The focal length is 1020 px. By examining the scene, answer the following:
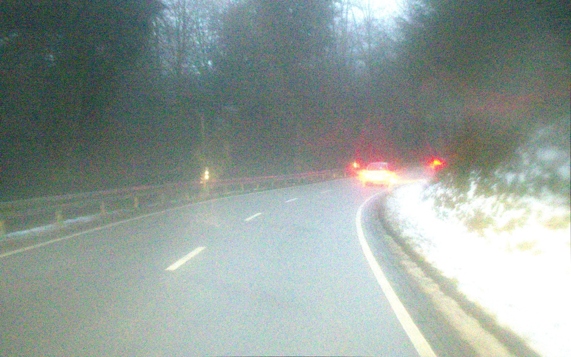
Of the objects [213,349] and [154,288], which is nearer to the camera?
[213,349]

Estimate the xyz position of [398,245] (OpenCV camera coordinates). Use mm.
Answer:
(2279, 1384, 20185)

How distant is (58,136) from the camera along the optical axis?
34.5m

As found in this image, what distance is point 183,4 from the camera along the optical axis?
3780 centimetres

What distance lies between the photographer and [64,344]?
8.42m

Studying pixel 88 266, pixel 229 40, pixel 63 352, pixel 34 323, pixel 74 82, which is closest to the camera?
pixel 63 352

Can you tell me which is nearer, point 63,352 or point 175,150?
point 63,352

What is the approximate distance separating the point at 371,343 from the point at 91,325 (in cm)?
262

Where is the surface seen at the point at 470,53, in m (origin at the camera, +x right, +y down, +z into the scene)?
(7.65, -4.95, 41.72)

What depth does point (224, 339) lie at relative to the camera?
350 inches

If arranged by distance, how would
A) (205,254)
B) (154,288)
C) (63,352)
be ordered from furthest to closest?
(205,254)
(154,288)
(63,352)

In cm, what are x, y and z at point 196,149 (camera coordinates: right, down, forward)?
(-495, -141, 5786)

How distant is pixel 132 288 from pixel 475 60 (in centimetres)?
3147

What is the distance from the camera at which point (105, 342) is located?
338 inches

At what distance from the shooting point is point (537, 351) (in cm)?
789

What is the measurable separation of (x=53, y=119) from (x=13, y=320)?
25.3m

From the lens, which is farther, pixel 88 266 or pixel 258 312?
pixel 88 266

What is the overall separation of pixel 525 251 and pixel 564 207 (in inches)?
31.9

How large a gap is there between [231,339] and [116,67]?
113 ft

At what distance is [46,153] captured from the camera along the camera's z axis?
36104 millimetres

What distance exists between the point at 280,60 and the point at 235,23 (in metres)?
4.05

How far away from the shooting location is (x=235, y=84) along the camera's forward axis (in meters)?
58.5

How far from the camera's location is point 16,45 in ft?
98.3
